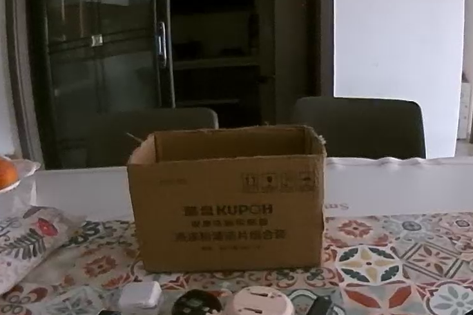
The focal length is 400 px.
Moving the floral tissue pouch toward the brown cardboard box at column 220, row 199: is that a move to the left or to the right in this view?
right
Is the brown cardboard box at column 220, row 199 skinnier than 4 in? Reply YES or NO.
NO
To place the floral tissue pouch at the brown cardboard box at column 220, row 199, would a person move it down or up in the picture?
up
